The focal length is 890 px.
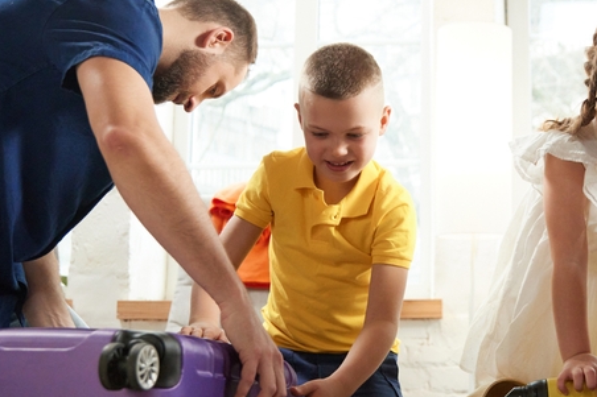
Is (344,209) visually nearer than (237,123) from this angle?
Yes

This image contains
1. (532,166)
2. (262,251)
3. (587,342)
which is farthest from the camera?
(262,251)

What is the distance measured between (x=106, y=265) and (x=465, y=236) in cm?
119

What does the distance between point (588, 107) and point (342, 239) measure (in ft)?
1.56

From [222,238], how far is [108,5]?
0.63 metres

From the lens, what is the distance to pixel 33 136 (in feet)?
4.10

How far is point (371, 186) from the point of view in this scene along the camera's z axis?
1.58 meters

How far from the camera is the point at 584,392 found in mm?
987

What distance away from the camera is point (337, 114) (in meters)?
1.47

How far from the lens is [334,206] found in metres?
1.56

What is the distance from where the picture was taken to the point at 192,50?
1401mm

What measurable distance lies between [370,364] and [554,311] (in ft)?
0.96

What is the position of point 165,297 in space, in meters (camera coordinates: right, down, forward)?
(-0.45, 0.35, 3.22)

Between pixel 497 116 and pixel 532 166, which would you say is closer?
pixel 532 166

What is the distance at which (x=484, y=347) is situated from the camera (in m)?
1.58

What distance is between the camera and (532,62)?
10.1 ft

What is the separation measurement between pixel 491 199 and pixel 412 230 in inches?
39.7

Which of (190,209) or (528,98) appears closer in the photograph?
(190,209)

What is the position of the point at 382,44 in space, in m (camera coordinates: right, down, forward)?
(0.31, -0.56, 3.27)

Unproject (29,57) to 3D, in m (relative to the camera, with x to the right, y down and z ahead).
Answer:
(-0.33, -0.18, 1.18)

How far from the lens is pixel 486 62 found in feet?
8.22

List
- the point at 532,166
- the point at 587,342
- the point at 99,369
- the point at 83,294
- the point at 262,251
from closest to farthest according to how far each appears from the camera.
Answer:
the point at 99,369 < the point at 587,342 < the point at 532,166 < the point at 262,251 < the point at 83,294

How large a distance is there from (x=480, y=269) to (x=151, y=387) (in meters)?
1.78
